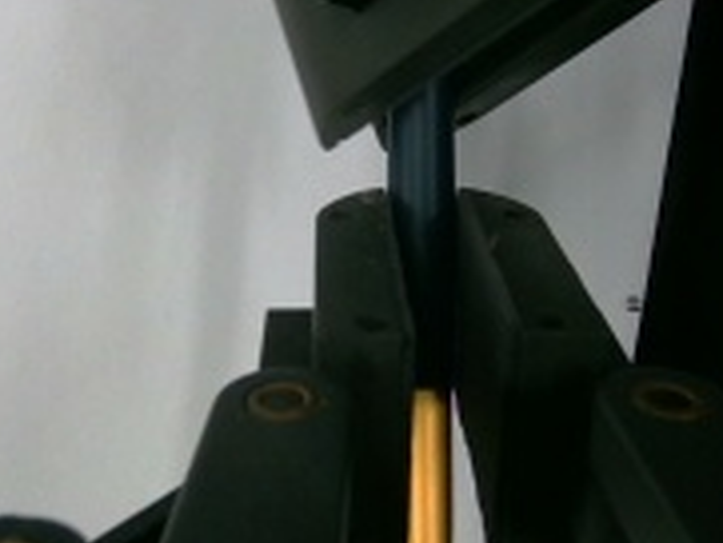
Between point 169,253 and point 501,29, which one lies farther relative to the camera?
point 169,253

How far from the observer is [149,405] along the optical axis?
16.8 cm

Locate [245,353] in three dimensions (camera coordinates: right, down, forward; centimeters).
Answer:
(-2.2, 1.5, 16.7)

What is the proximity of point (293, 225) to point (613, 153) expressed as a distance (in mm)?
62

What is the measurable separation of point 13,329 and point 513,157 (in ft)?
0.328

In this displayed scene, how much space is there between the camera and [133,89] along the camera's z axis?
0.522ft

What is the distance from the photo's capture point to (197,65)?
6.26 inches

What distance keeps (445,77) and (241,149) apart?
0.067 meters

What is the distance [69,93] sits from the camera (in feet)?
0.521

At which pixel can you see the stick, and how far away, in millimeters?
(425, 221), 88 millimeters

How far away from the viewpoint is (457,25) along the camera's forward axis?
0.095 metres

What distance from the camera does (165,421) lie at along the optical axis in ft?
0.552

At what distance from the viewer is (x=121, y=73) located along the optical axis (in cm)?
15.9

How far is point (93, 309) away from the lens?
0.165 metres

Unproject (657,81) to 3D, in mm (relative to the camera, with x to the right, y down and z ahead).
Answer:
(56, -36, 163)

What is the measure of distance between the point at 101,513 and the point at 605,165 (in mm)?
117

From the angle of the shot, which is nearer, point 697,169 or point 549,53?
point 549,53
